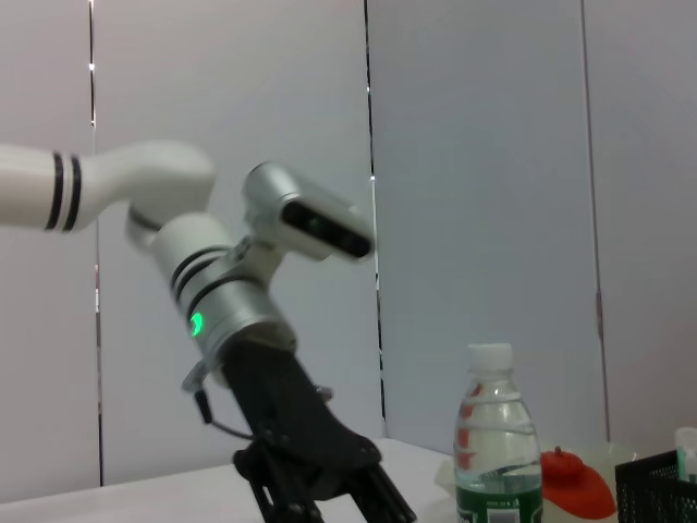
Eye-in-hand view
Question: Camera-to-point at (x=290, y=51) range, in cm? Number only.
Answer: 99.3

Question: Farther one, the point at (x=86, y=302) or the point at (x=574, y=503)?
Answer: point at (x=86, y=302)

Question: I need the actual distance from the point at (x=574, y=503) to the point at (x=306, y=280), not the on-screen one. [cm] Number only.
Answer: 53.3

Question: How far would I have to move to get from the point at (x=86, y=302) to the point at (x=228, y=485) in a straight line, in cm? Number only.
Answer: 29.3

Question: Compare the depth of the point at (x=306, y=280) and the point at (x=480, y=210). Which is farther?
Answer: point at (x=306, y=280)

